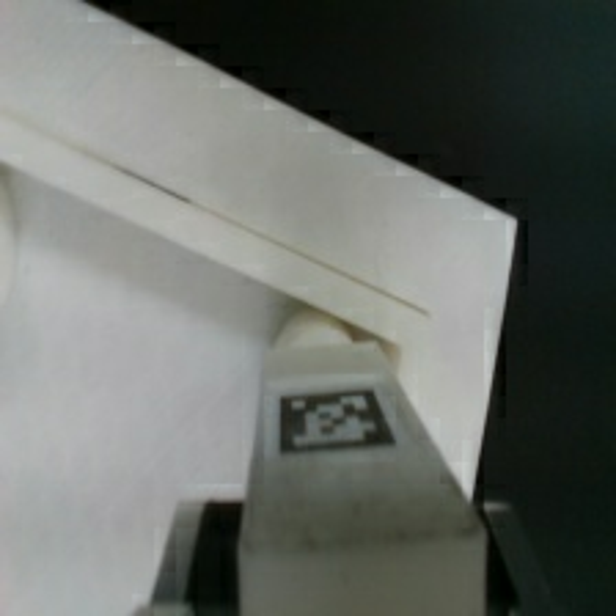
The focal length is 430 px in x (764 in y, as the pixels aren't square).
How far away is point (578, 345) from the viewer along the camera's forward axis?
15.3cm

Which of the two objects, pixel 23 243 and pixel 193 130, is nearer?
pixel 193 130

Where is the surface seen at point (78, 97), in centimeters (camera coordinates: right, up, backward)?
(-6.0, 3.0, -11.3)

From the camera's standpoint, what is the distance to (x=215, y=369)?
14.5 cm

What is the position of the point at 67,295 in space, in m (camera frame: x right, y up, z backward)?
(-0.079, 0.001, -0.140)

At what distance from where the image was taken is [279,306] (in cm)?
14.4

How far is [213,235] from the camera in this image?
11.5 cm

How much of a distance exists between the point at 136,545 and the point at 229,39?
100 millimetres

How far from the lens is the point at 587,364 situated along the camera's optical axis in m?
0.15

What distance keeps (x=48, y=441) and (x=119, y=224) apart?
4.7 centimetres

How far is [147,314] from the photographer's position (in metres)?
0.14

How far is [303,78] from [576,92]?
0.09m

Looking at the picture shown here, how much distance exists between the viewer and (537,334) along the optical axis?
151 millimetres

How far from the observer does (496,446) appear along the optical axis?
0.15 metres

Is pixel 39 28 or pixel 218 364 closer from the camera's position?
pixel 39 28

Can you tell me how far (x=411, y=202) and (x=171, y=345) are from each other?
81mm

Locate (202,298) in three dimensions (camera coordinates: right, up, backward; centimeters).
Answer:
(-3.6, 0.1, -14.2)

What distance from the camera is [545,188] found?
147 millimetres

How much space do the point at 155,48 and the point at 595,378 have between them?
15.5cm

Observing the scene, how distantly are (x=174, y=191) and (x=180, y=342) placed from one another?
0.04 m

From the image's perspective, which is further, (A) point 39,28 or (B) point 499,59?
(B) point 499,59
